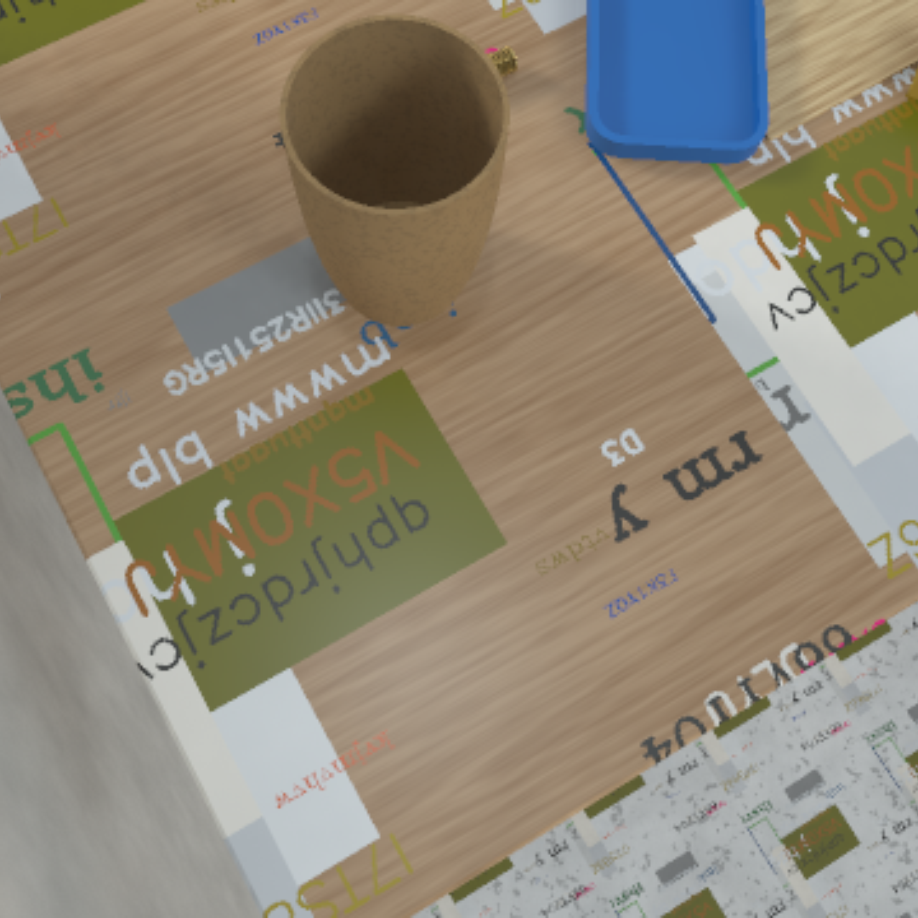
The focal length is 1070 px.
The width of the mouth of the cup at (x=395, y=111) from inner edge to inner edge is 0.07 m.
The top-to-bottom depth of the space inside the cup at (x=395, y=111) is 0.11 m.
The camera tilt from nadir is 16 deg.
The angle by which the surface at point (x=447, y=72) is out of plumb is 1 deg.
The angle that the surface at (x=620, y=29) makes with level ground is 0 deg.
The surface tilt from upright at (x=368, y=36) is 1 deg.
